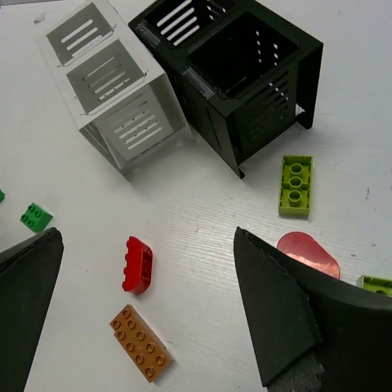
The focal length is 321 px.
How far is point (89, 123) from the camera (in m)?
0.33
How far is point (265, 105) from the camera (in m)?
0.30
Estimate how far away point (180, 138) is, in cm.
44.1
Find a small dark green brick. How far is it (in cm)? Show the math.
Location: (36, 216)
Edges: (28, 228), (42, 209)
Span in pixels = √((42 - 28)² + (228 - 209)²) = 24 px
Real span ≈ 3.3 cm
Distance from the camera = focal length × real span / span in pixels = 321 × 3.3 / 24 = 44.1 cm
